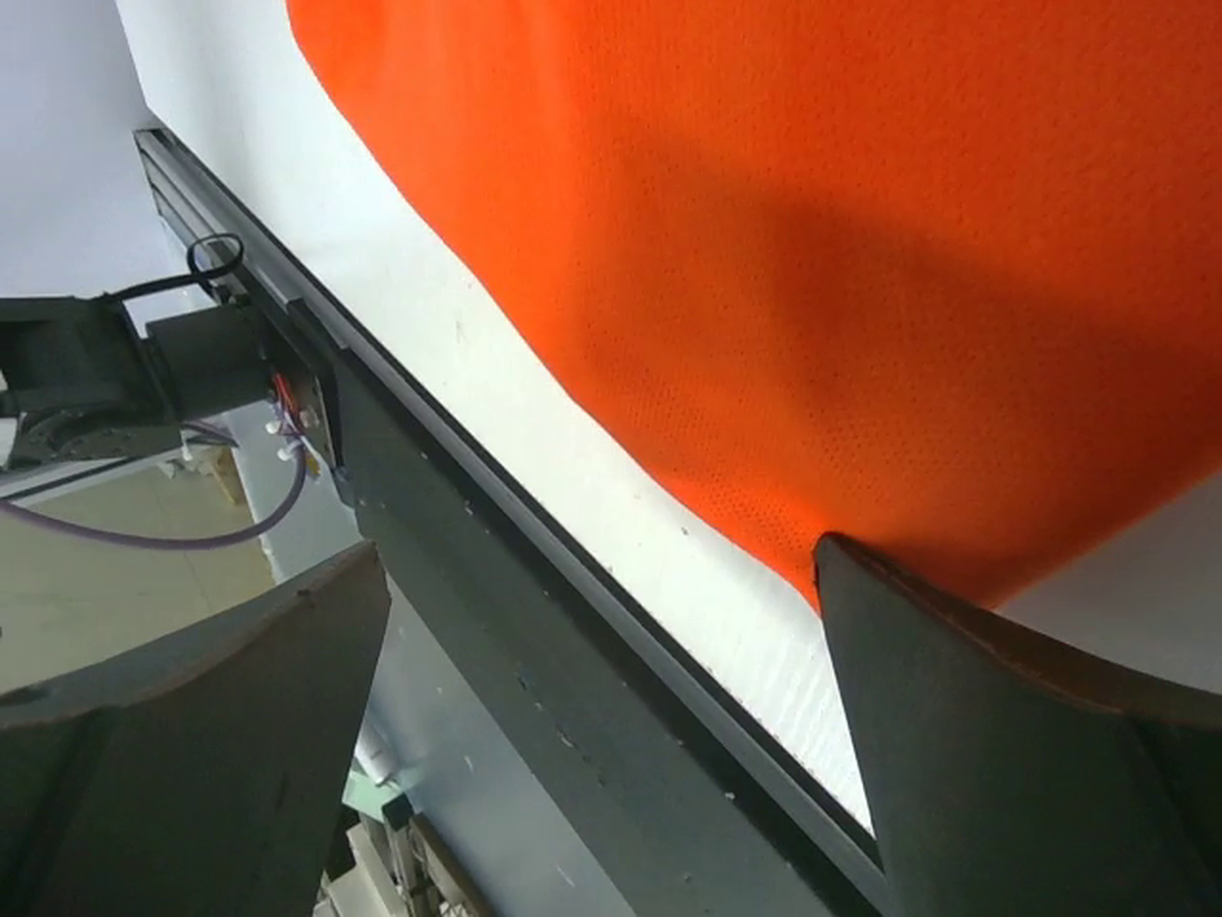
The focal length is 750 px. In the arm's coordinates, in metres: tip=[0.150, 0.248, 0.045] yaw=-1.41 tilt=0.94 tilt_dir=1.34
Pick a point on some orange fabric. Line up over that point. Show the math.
Orange fabric: at (871, 266)
Where the gripper would land: (697, 510)
Error right in the image ≈ 0.032 m
Error up in the image ≈ 0.062 m
Image right, in the arm's axes = (cos(yaw), sin(yaw)) = (cos(-1.41), sin(-1.41)) = (0.160, -0.987)
Image up, in the arm's axes = (-sin(yaw), cos(yaw)) = (0.987, 0.160)
Move = error right × image right + error up × image up = 0.032 × (0.160, -0.987) + 0.062 × (0.987, 0.160) = (0.066, -0.022) m
Goal = tip + move = (0.150, 0.248) + (0.066, -0.022) = (0.216, 0.226) m
Distance to move = √(0.066² + (-0.022)²) = 0.070 m
Lined up to begin with (within 0.02 m)? 0.070 ≥ 0.02, so no
